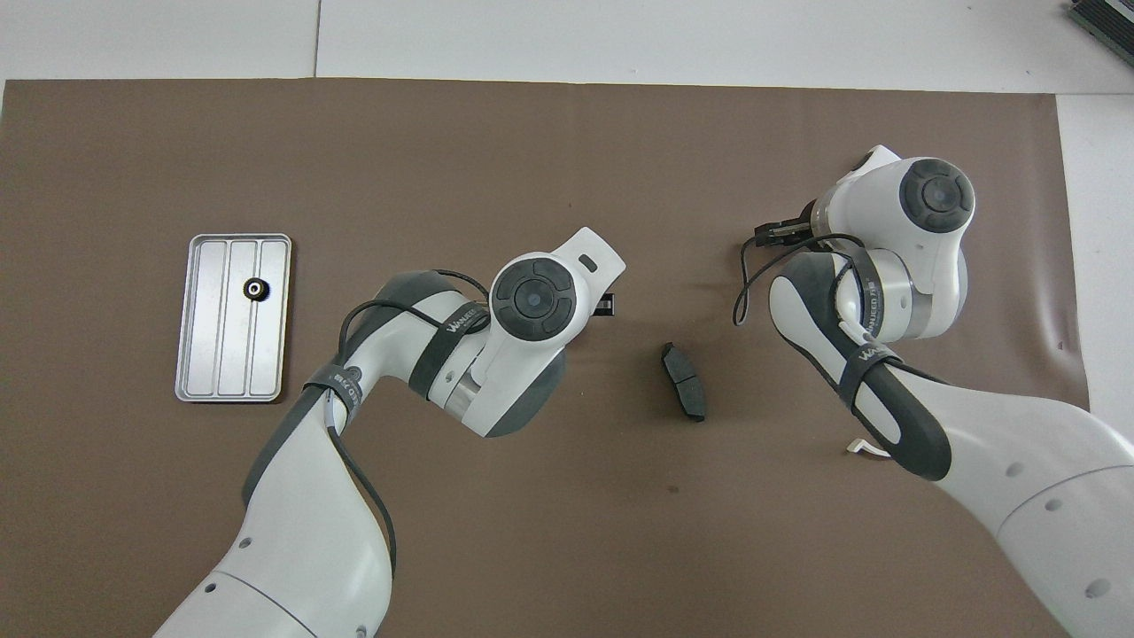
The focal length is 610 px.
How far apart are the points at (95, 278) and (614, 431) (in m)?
0.787
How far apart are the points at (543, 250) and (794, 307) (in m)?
0.400
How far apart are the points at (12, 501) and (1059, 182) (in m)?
1.565
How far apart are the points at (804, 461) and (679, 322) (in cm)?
26.1
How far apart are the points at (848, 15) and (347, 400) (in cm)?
95.4
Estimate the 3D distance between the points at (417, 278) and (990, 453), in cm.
47.5
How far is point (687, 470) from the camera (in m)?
0.854
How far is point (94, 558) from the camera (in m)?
0.819
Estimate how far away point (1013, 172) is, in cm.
91.6
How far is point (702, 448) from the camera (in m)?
0.856
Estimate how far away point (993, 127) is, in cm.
92.7
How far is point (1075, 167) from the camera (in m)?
0.921
